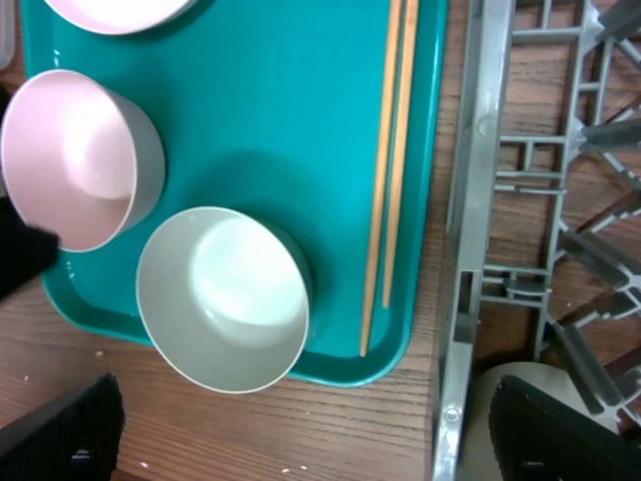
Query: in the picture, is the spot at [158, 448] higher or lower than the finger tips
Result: Lower.
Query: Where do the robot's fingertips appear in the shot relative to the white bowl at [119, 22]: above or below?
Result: Below.
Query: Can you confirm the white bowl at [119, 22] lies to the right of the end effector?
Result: No.
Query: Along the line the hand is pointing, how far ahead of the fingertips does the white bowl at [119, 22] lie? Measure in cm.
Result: Approximately 26.1cm.
